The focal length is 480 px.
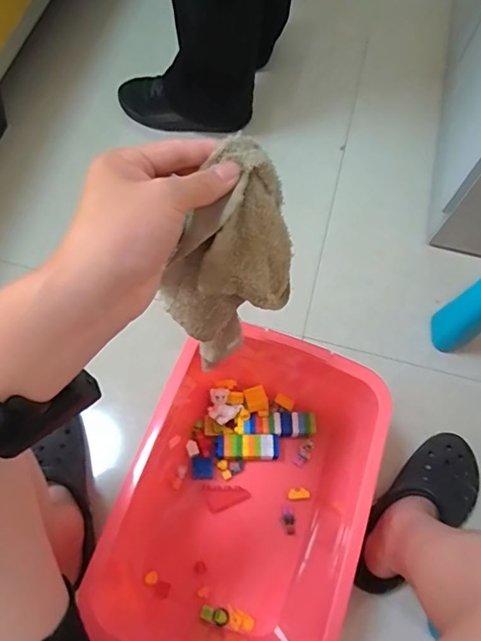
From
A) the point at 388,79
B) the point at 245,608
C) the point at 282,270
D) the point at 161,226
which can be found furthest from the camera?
the point at 388,79

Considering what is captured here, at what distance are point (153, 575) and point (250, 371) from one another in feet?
1.084

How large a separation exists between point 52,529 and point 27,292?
1.541 ft

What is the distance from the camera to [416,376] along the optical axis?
2.860ft

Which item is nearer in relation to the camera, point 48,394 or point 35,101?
point 48,394

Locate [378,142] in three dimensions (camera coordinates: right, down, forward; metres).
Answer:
(0.305, -0.393, 1.067)

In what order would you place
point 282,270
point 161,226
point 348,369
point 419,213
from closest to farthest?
point 161,226 → point 282,270 → point 348,369 → point 419,213

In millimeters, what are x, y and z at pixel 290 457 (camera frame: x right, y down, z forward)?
(79, 218, 769)

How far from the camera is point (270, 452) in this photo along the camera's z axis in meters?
0.741

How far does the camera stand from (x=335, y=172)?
996mm

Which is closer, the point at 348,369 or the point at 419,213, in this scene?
the point at 348,369

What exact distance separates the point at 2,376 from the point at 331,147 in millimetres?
927

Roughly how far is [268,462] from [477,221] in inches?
21.40

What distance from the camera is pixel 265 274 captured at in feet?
1.177

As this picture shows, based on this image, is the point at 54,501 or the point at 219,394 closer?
the point at 54,501

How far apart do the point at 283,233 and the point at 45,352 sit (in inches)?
7.63

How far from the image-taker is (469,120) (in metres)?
0.870

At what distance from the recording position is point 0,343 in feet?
0.788

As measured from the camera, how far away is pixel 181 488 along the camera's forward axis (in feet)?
2.464

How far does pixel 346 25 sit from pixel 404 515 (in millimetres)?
1311

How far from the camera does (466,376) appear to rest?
2.799ft

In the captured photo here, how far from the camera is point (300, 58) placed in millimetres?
1376

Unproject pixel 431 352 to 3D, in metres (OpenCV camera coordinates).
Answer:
(0.347, 0.058, 0.877)
